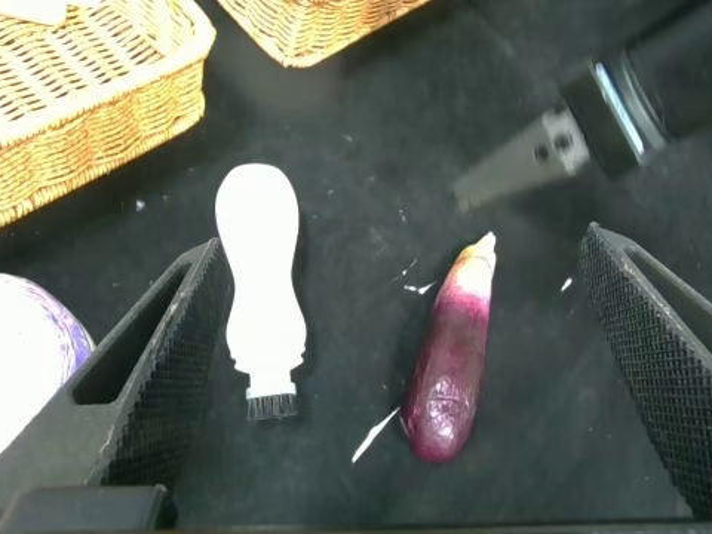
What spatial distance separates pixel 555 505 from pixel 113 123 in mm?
347

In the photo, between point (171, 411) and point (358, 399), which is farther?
point (358, 399)

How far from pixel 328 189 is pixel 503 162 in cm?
14.1

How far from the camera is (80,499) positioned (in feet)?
0.20

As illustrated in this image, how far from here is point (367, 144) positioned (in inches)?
14.16

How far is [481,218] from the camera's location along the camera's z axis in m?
0.37

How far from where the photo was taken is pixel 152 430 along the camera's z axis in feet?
0.27

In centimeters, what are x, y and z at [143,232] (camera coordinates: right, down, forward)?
(-12.5, -2.1, 28.4)

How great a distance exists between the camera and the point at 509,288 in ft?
1.16

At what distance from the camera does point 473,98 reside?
418mm

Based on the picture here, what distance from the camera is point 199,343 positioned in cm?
10.2

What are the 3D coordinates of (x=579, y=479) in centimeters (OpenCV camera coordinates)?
(14.6, 13.9, 30.9)

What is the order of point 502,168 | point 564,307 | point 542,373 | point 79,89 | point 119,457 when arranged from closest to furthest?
1. point 119,457
2. point 502,168
3. point 79,89
4. point 542,373
5. point 564,307

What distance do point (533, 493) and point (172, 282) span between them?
0.28 metres

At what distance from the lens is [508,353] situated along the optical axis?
0.33m

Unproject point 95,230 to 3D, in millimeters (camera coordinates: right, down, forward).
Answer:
(-149, -21, 276)

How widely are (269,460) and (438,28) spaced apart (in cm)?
39.0

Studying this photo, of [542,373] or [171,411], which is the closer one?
[171,411]

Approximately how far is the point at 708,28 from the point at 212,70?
0.29 meters

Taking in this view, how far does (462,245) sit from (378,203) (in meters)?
0.07

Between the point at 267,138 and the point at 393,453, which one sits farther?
the point at 267,138

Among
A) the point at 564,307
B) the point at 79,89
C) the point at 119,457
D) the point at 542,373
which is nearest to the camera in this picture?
the point at 119,457

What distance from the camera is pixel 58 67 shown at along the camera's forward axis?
0.30 meters
